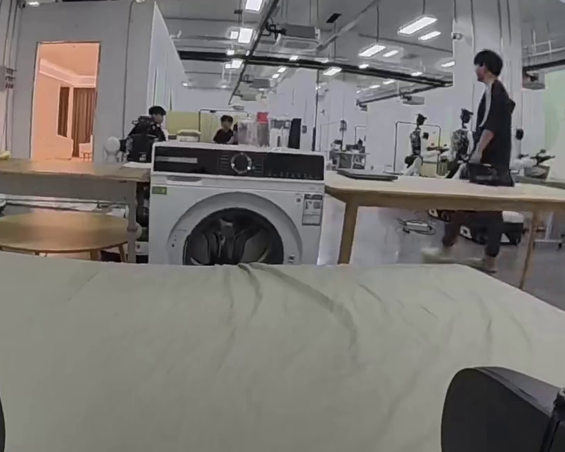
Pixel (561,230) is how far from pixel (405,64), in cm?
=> 563
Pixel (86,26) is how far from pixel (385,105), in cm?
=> 582
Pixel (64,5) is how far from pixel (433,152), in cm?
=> 669
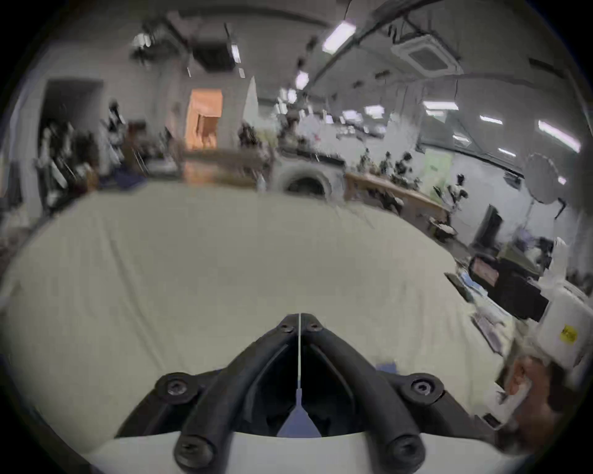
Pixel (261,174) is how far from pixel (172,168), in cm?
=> 262
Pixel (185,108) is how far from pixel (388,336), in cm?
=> 699
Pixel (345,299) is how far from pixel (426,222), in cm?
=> 491
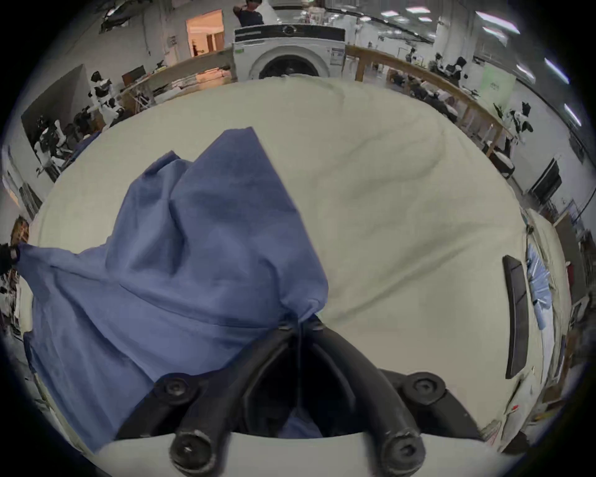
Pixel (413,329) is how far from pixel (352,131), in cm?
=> 25
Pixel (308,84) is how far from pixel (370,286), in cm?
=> 52
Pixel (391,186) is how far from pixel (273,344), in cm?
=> 18
